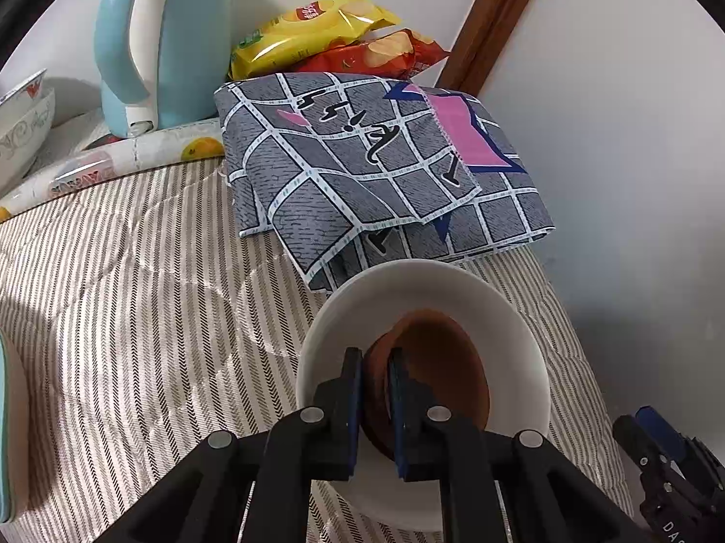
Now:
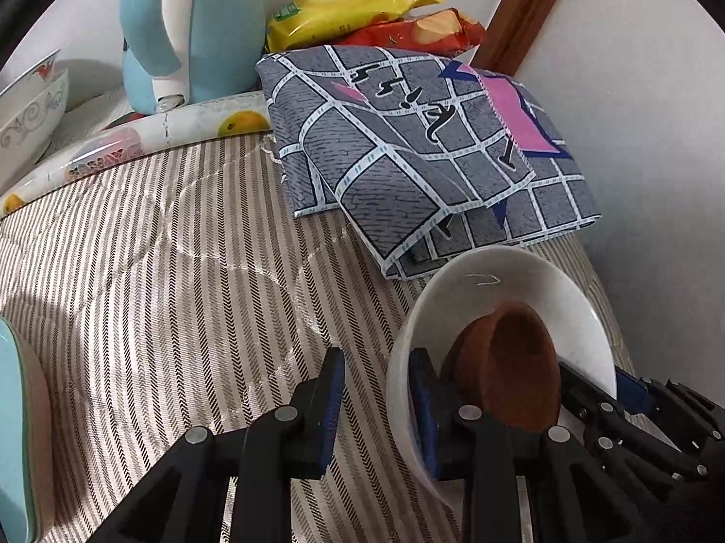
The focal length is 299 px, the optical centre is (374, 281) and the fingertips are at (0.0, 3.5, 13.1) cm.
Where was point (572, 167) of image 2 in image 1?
[524, 180]
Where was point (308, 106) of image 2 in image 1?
[250, 135]
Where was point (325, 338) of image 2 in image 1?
[260, 347]
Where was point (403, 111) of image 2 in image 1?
[345, 134]
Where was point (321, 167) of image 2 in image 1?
[258, 191]
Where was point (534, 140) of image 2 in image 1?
[484, 155]
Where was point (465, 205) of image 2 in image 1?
[388, 221]
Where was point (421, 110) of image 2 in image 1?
[363, 132]
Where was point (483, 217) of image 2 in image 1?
[424, 233]
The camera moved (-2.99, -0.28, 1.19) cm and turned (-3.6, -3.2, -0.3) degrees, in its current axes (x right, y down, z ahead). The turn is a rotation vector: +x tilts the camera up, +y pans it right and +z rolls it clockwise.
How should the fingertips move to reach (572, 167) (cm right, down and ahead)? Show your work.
In image 1: (524, 180)
Lens distortion: too large to triangulate
Estimated depth ≈ 22.2 cm
Right of the camera ≈ 18.7 cm
Down from the camera ≈ -10.8 cm
Offset = (right, down, depth) − fingertips = (18.7, -10.8, 22.2) − (0.0, 3.5, 13.1) = (18.7, -14.3, 9.1) cm
Between the fingers? no
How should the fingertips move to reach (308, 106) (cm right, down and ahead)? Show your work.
In image 1: (250, 135)
Lens distortion: too large to triangulate
Estimated depth ≈ 14.1 cm
Right of the camera ≈ -3.6 cm
Down from the camera ≈ -9.6 cm
Offset = (right, down, depth) − fingertips = (-3.6, -9.6, 14.1) − (0.0, 3.5, 13.1) = (-3.6, -13.1, 1.0) cm
Between the fingers? no
